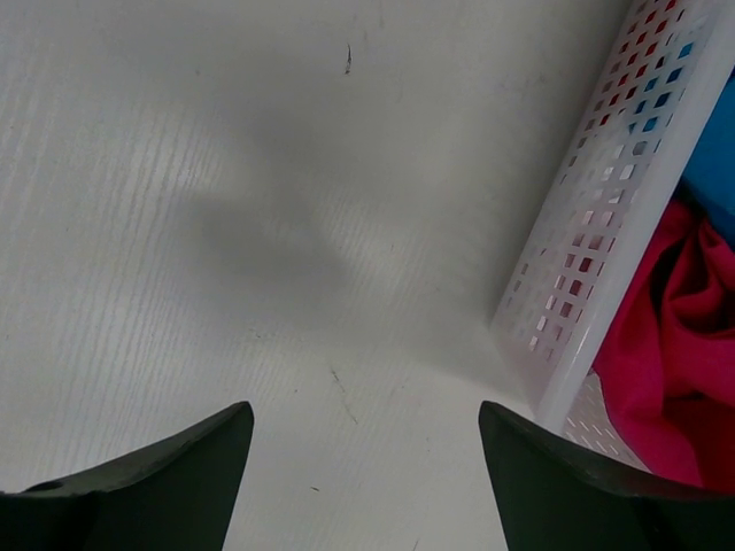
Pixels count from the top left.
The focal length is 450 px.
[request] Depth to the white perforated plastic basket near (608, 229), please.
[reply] Close to 176 millimetres.
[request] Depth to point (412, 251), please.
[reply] Close to 236 millimetres.
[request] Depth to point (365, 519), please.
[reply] Close to 274 millimetres.
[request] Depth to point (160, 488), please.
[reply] Close to 80 millimetres.
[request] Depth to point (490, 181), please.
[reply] Close to 236 millimetres.
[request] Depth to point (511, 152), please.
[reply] Close to 234 millimetres.
